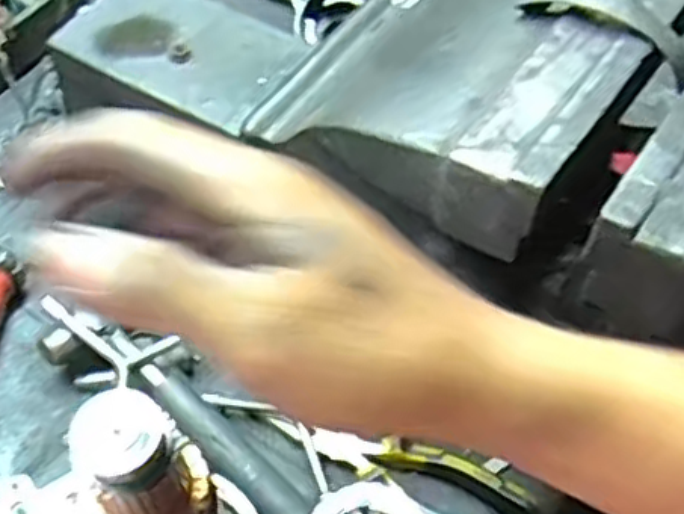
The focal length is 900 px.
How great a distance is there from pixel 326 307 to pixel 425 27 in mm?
322

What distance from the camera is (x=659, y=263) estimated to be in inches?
15.18

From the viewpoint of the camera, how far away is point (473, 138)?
1.373 ft

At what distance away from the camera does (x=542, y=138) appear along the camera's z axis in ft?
1.353

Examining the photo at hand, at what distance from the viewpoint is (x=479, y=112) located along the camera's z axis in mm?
431

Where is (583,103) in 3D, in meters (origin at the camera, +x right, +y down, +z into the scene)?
(0.105, -0.066, 0.425)

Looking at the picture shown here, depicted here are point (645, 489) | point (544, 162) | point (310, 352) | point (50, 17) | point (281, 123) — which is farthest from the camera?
point (50, 17)

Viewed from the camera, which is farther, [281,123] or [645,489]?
[281,123]

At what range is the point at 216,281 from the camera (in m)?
0.229

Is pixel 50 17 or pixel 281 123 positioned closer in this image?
pixel 281 123

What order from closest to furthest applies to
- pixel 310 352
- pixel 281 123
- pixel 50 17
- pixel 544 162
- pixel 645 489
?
pixel 310 352
pixel 645 489
pixel 544 162
pixel 281 123
pixel 50 17

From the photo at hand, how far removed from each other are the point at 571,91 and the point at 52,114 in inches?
16.92

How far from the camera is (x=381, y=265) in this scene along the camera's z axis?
0.242 meters

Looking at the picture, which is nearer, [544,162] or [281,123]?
[544,162]

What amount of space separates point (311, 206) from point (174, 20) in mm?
444

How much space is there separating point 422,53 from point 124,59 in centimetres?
24.0

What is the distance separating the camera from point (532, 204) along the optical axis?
0.402 meters

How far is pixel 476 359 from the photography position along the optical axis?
0.241m

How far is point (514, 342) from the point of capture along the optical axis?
253 millimetres

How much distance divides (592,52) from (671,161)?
74 mm

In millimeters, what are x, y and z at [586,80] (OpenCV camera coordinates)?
(109, -78, 436)

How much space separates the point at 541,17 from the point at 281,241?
0.280 meters

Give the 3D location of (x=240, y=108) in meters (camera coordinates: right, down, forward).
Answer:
(-0.067, -0.096, 0.593)
